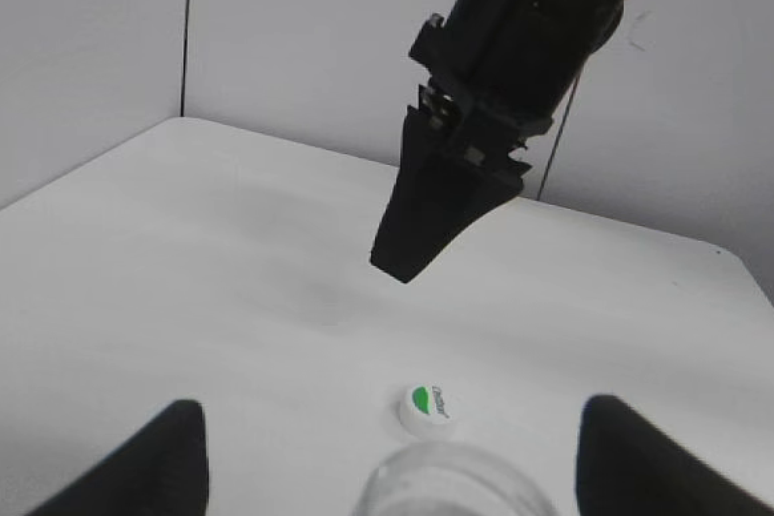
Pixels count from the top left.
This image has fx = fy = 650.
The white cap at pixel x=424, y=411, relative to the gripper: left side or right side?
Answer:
right
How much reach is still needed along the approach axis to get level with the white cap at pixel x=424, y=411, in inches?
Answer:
7.7 in
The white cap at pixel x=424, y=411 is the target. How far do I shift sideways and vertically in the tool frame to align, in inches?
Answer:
right: 0.8 in / down: 5.0 in
